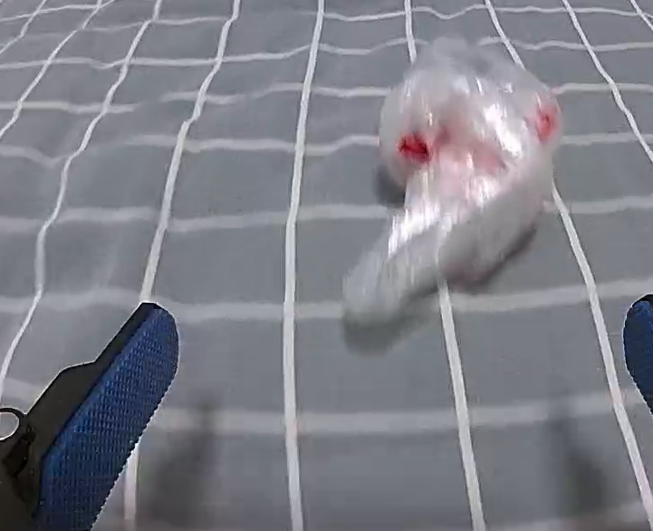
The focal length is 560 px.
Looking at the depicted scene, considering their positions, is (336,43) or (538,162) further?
(336,43)

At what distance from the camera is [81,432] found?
0.266ft

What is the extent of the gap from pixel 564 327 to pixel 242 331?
3.99 inches

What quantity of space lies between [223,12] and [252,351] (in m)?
0.206

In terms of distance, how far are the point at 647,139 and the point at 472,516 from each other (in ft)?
0.560

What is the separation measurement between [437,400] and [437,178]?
0.065 m

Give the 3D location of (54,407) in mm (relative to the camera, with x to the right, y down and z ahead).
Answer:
(-45, 25, 83)

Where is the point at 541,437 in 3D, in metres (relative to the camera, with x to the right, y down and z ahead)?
(0.060, 0.052, 0.148)

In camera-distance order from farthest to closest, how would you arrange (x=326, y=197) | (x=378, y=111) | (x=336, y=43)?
(x=336, y=43) → (x=378, y=111) → (x=326, y=197)

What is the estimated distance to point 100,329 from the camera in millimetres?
173

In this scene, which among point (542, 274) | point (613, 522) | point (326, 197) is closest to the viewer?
point (613, 522)

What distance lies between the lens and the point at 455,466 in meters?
0.147

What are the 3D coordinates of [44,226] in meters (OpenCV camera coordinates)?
(-0.110, -0.011, 0.198)

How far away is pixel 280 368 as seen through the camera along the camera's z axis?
0.551ft

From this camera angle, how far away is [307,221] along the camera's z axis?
197mm

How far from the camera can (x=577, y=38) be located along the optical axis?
25.6 centimetres

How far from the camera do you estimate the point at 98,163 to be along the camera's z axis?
0.216 m

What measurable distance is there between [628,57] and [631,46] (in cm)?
1.3

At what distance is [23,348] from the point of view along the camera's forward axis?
0.170 m

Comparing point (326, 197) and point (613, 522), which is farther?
point (326, 197)

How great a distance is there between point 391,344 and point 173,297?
72 millimetres

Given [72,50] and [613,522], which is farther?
[72,50]

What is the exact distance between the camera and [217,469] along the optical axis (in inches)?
5.99
